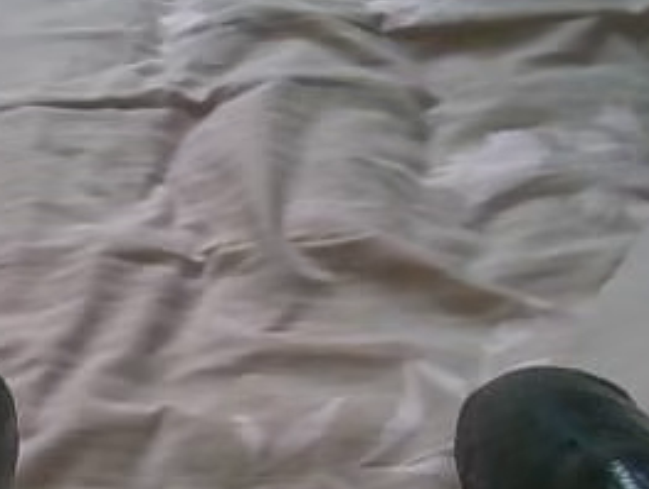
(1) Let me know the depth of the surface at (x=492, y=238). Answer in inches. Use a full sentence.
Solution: The photo places the surface at (x=492, y=238) at a depth of 20.5 inches.
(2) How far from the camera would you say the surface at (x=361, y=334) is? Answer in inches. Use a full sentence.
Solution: Relative to the camera, the surface at (x=361, y=334) sits at a depth of 18.2 inches.
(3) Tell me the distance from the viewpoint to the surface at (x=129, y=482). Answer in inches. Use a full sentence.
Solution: The photo places the surface at (x=129, y=482) at a depth of 15.6 inches.
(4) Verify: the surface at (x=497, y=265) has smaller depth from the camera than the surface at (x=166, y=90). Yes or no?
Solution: Yes.
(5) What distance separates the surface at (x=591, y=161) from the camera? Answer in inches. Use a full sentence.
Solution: Looking through the camera, the surface at (x=591, y=161) is about 22.4 inches away.
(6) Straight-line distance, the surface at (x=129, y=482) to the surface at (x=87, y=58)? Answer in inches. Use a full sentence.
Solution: The surface at (x=87, y=58) lies at a distance from the surface at (x=129, y=482) of about 12.0 inches.
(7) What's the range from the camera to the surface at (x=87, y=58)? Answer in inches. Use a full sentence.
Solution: The surface at (x=87, y=58) appears at a camera distance of 23.8 inches.
